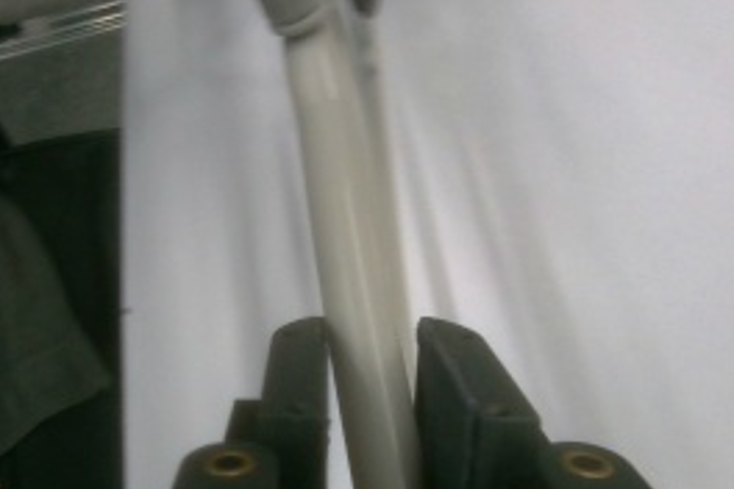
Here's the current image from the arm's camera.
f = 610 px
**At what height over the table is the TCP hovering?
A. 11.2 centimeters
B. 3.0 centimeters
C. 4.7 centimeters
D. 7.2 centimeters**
A

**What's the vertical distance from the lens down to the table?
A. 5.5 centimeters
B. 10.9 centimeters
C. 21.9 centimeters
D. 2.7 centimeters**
C

